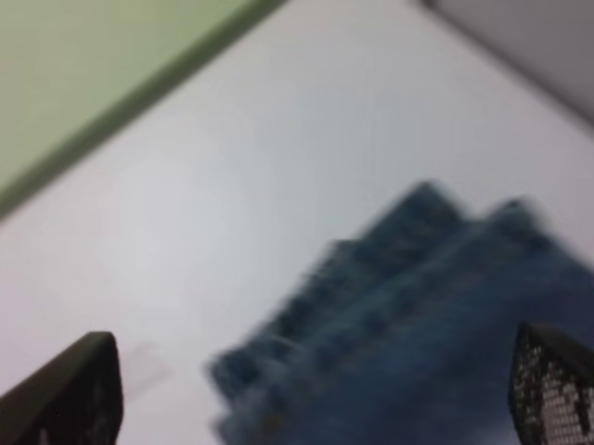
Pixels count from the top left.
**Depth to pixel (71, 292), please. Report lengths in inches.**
about 11.9 in

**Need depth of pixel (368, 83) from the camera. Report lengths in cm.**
about 35.5 cm

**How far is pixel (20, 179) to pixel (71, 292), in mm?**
about 81 mm

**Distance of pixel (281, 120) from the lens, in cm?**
about 34.6 cm

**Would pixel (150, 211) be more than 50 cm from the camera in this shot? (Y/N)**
N

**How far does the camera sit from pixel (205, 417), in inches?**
about 10.9 in

